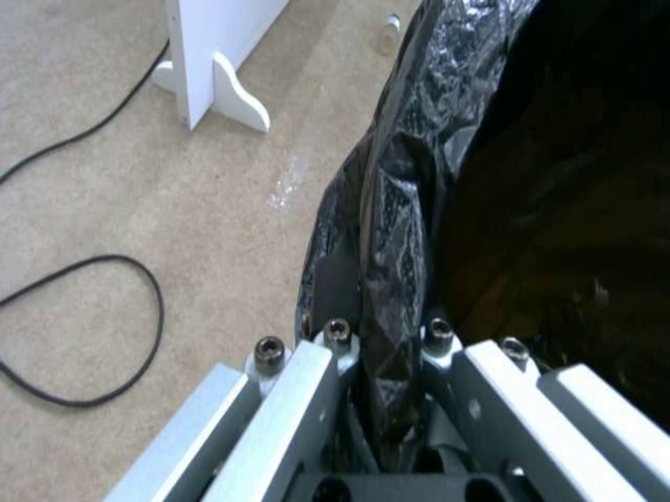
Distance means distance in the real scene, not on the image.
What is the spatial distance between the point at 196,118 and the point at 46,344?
42.9 cm

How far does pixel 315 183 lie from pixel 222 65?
28.3 cm

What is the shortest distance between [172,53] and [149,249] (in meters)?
0.285

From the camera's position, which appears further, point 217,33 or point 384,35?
point 384,35

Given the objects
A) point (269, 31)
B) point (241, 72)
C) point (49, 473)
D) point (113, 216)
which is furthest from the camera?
point (269, 31)

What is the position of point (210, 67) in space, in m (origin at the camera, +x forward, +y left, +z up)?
(0.751, 0.276, 0.303)

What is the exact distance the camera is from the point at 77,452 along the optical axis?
450 millimetres

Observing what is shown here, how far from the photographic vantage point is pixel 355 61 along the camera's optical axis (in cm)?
108.9

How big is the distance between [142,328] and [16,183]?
1.065ft

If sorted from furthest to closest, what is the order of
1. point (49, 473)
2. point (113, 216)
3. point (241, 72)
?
point (241, 72) → point (113, 216) → point (49, 473)

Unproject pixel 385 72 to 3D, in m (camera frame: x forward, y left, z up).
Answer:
(1.101, -0.164, 0.433)

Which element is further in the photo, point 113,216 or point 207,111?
point 207,111

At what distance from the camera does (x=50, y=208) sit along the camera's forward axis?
60.2 centimetres

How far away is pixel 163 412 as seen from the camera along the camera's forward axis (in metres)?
0.498

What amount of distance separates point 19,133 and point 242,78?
1.563ft

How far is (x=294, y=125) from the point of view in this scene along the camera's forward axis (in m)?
0.873

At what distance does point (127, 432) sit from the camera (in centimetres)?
47.6

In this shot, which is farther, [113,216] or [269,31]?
[269,31]

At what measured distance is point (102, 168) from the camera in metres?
0.667

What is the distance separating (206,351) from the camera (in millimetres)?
558

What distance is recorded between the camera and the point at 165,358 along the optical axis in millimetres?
535

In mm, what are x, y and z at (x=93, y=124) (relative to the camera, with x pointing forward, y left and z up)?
(711, 508, 199)

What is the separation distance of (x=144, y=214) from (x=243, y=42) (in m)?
0.441
